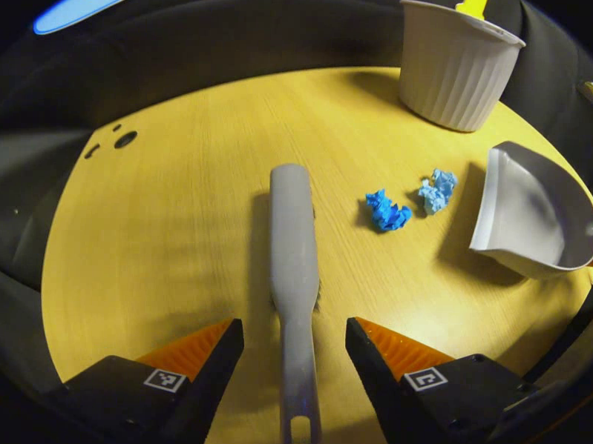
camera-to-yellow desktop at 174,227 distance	23.2 cm.
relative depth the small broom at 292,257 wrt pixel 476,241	-3.6 cm.
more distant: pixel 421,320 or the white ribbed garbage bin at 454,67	The white ribbed garbage bin at 454,67.
